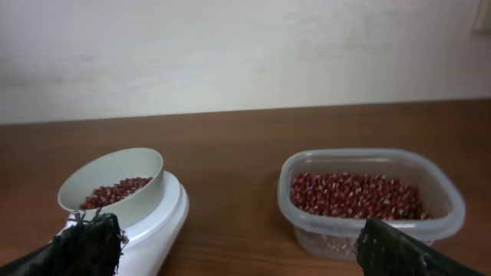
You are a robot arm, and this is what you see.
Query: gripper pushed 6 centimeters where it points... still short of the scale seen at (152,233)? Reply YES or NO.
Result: YES
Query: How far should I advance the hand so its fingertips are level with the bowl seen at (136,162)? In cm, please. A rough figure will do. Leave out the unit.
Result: 23
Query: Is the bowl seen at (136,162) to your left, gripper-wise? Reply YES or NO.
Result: YES
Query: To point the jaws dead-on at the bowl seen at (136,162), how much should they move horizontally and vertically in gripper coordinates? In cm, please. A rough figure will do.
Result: 15 left, 11 down
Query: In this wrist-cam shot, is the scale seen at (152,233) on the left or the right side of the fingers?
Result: left
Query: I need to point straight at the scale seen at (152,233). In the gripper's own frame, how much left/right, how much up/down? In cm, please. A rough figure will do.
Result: 11 left, 15 down
